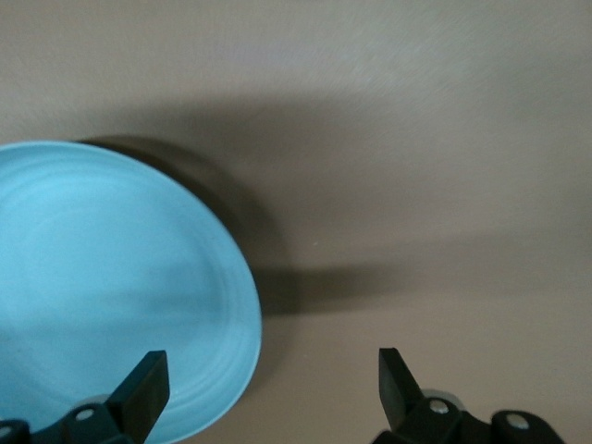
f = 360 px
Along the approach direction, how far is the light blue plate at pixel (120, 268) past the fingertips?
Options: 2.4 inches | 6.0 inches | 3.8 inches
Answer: 2.4 inches
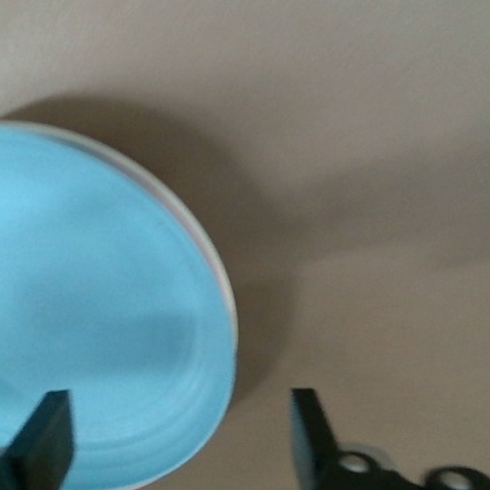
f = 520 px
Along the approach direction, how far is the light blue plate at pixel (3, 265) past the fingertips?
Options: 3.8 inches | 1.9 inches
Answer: 3.8 inches
